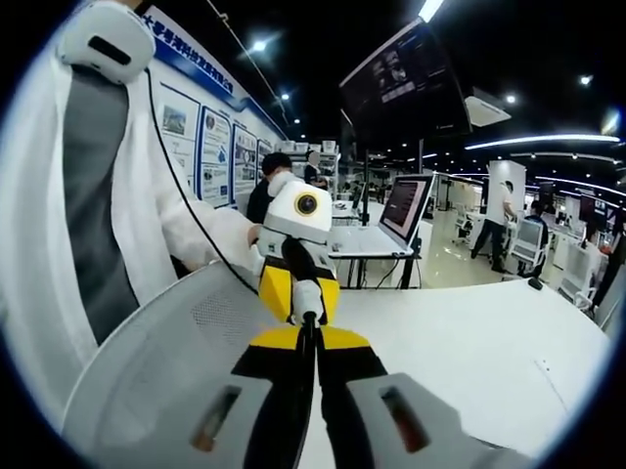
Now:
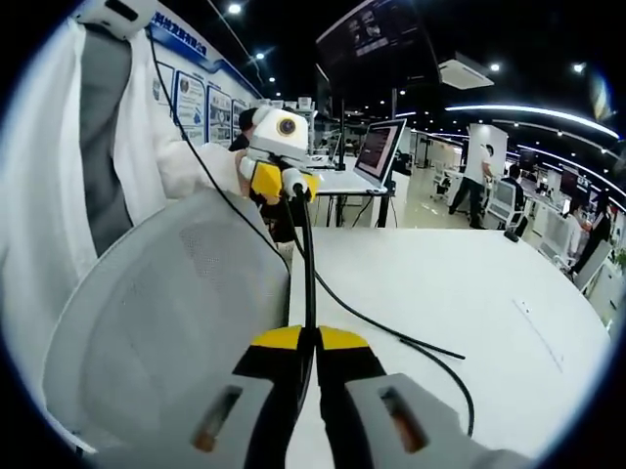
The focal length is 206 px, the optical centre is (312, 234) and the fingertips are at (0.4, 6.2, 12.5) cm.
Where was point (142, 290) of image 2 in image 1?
[150, 371]
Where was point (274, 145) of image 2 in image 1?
[291, 225]
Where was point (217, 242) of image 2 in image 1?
[229, 315]
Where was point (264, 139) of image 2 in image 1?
[280, 218]
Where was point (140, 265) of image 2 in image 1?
[148, 348]
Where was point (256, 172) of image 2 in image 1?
[263, 279]
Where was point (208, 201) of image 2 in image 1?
[220, 275]
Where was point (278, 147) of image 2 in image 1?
[296, 228]
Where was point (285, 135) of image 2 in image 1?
[304, 214]
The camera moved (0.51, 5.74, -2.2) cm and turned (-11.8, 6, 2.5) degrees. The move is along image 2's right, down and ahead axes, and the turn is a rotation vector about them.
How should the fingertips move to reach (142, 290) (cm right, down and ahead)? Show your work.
Same point in image 1: (150, 371)
Lens distortion: too large to triangulate
Depth ≈ 13.9 cm
Right of the camera ≈ -16.1 cm
Down from the camera ≈ 5.3 cm
Offset = (right, down, depth) - fingertips = (-16.1, 5.3, 13.9) - (0.4, 6.2, 12.5) = (-16.5, -0.9, 1.4) cm
Would the fingertips close on that exact spot? no
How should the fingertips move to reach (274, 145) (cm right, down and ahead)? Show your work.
Same point in image 1: (291, 225)
Lens distortion: too large to triangulate
Depth ≈ 25.1 cm
Right of the camera ≈ -5.1 cm
Down from the camera ≈ -11.8 cm
Offset = (right, down, depth) - fingertips = (-5.1, -11.8, 25.1) - (0.4, 6.2, 12.5) = (-5.5, -18.0, 12.6) cm
Would the fingertips close on that exact spot? no
